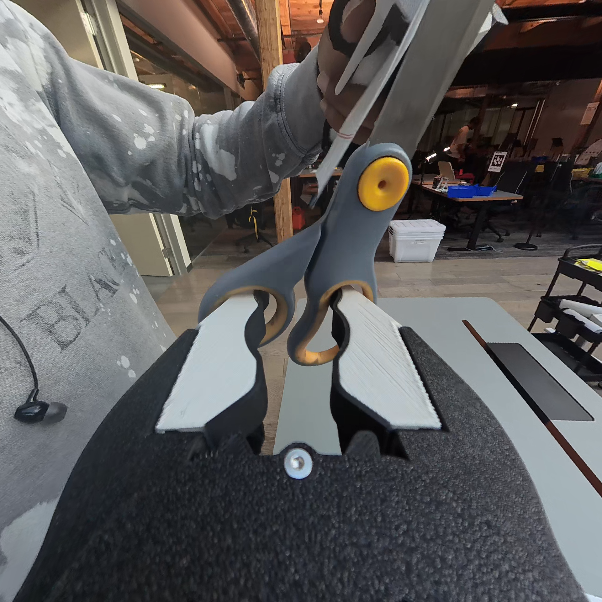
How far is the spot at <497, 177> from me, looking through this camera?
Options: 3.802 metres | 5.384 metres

3.802 metres

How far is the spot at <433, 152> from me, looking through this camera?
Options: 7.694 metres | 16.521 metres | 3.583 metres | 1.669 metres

3.583 metres

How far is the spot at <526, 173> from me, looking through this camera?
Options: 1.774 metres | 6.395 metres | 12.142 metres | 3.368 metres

3.368 metres

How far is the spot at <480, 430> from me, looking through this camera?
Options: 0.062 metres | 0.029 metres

0.062 metres

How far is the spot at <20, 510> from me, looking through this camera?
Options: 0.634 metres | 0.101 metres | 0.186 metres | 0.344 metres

0.101 metres

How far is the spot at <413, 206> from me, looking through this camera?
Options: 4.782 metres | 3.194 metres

4.782 metres

